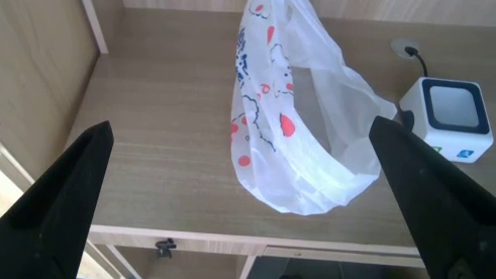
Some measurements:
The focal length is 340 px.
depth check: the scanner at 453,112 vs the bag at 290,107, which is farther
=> the scanner
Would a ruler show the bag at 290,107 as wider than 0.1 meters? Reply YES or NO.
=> YES
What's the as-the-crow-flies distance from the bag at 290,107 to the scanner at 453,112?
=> 0.275 meters
